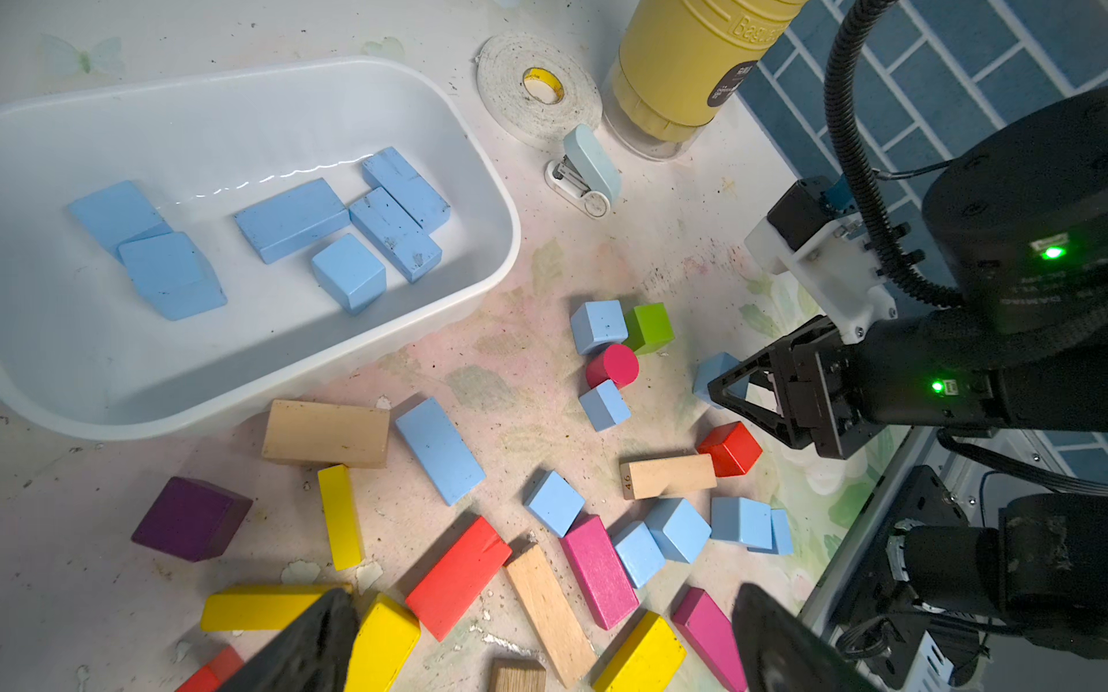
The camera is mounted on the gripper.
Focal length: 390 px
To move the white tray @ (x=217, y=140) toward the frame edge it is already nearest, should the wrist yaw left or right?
right
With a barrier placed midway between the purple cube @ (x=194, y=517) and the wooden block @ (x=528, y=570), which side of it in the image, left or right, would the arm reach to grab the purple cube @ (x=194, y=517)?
left
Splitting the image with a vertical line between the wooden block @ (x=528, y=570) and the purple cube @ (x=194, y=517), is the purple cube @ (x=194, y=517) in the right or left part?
left
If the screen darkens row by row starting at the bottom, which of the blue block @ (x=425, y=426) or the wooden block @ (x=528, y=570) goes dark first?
the wooden block
